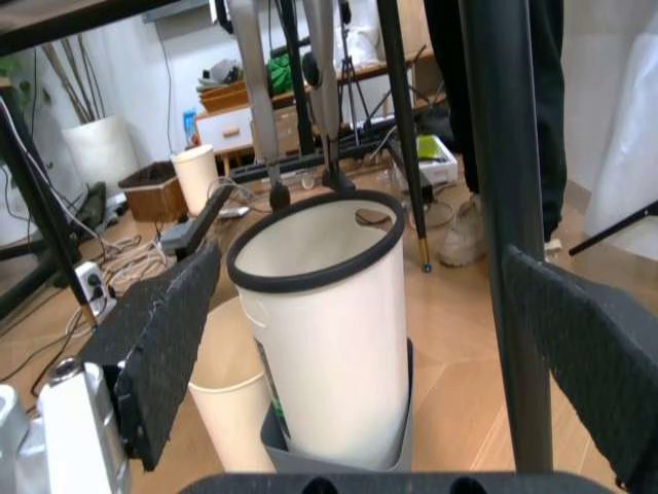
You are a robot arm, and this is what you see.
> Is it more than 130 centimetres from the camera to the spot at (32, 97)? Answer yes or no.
yes
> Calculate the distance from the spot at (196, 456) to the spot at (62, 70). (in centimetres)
248
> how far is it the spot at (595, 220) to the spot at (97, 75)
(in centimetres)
313
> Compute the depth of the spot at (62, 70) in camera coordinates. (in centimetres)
229
